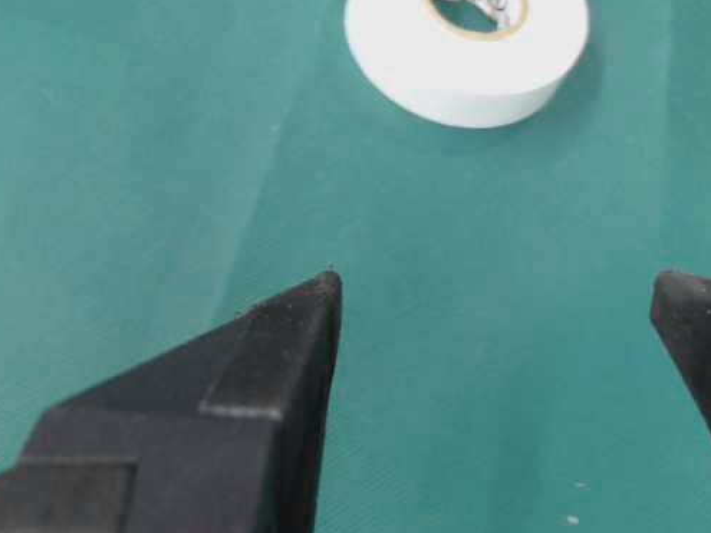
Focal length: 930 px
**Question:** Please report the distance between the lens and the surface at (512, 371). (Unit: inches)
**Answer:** Approximately 10.4 inches.

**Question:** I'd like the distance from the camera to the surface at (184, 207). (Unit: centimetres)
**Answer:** Approximately 26.5 centimetres.

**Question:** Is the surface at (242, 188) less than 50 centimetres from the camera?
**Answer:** Yes.

